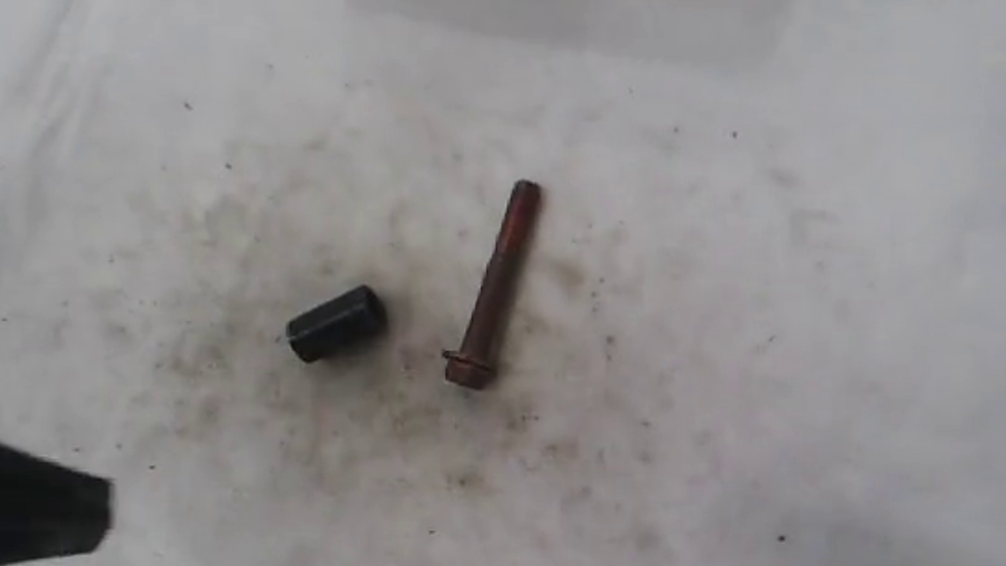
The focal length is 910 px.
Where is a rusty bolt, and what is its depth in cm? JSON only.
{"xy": [472, 366], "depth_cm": 31.4}
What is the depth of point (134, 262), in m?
0.392
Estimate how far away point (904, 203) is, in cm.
27.8
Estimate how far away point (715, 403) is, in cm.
29.5
